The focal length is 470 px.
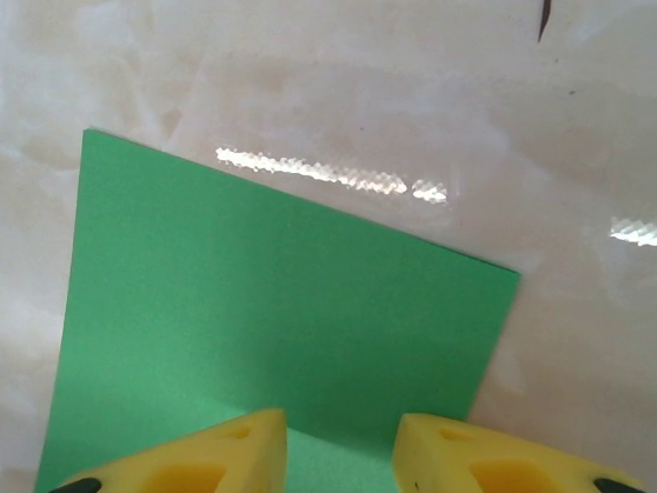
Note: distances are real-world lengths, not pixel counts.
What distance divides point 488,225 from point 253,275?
47 millimetres

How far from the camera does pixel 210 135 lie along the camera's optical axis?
93 millimetres

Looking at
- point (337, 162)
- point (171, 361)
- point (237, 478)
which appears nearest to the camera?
point (237, 478)

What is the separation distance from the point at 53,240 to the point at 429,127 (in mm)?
92

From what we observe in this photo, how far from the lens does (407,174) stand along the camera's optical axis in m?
0.081

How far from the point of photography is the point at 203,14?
0.293 ft

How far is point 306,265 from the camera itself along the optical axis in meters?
0.091

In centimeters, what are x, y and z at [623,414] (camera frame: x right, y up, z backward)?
(5.0, -2.9, -7.6)

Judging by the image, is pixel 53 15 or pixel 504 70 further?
pixel 53 15

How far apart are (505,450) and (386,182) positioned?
0.048 m

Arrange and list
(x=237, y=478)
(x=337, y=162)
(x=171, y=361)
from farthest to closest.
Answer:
(x=171, y=361) > (x=337, y=162) > (x=237, y=478)

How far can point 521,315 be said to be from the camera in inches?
3.11

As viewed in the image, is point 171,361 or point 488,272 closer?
point 488,272

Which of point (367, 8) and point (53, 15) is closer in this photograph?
point (367, 8)

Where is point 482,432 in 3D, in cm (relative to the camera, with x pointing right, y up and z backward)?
(2.6, -3.2, -7.7)

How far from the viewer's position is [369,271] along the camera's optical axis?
87mm

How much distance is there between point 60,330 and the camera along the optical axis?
11.8 cm

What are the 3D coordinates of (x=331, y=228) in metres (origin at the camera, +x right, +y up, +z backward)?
(0.001, 0.003, -0.088)

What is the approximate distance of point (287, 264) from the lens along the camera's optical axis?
0.302 feet

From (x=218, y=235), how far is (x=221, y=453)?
43 mm

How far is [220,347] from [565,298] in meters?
0.070

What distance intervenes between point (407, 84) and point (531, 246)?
3.5 centimetres

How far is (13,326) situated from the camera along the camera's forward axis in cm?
12.3
